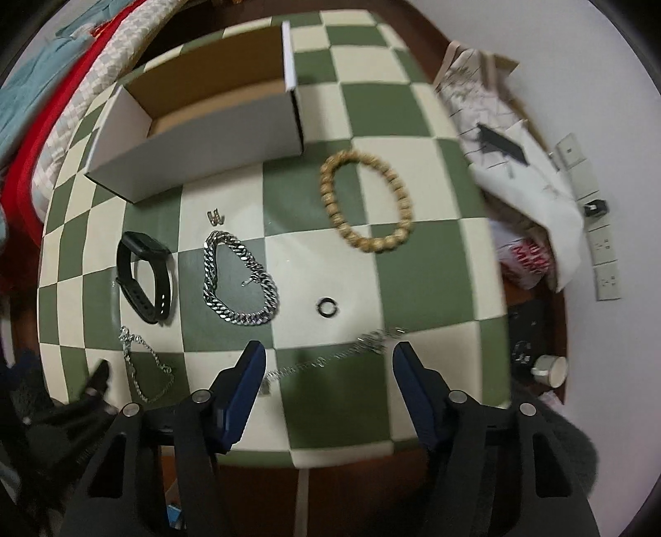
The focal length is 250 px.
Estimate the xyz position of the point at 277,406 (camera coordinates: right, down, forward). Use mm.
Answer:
(-36, 89, 162)

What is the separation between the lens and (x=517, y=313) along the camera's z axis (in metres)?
0.56

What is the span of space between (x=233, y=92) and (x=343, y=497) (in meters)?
0.81

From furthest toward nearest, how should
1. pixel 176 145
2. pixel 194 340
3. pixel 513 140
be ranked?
pixel 513 140 → pixel 194 340 → pixel 176 145

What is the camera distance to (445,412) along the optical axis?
6.7cm

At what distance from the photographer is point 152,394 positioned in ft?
0.54

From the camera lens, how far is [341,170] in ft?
0.60

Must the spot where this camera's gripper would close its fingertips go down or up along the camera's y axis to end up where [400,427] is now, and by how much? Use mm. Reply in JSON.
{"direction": "down", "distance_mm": 70}

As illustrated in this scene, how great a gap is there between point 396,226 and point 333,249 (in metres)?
0.05

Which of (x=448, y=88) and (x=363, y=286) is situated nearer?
(x=363, y=286)

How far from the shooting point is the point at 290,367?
166 millimetres

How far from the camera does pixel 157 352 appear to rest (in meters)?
0.17

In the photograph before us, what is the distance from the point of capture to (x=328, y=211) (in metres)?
0.17

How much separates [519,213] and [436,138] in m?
0.39

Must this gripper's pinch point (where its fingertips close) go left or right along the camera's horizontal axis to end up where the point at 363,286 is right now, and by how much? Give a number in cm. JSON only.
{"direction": "right", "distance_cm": 2.2}

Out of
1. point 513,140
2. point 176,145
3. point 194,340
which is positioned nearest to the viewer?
point 176,145

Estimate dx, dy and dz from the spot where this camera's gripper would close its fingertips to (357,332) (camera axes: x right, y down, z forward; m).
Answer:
(0.018, -0.001, 0.038)

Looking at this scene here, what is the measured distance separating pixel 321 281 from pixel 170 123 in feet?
0.78

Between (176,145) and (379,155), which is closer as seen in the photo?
(176,145)

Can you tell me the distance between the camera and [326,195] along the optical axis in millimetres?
173

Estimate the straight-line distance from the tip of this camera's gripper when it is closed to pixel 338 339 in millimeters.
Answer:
39

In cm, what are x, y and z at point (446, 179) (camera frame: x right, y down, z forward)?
(9.6, -8.3, 18.1)

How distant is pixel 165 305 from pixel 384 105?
25.3cm

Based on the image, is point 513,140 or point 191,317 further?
point 513,140

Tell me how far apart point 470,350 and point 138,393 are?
0.919ft

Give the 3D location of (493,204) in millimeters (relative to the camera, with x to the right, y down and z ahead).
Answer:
(398, -184, 501)

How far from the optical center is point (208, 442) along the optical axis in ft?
0.18
